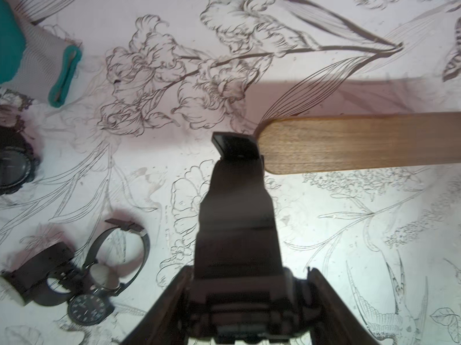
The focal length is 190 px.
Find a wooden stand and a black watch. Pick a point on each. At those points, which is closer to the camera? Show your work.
Wooden stand: pixel (378, 143), depth ≈ 18.3 cm
Black watch: pixel (88, 308), depth ≈ 22.0 cm
Comparison: 18.3 < 22.0
Closer: wooden stand
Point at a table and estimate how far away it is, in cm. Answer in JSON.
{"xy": [372, 238], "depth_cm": 27.6}
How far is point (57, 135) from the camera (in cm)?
22.5
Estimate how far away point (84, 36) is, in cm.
22.7
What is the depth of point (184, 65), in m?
0.241
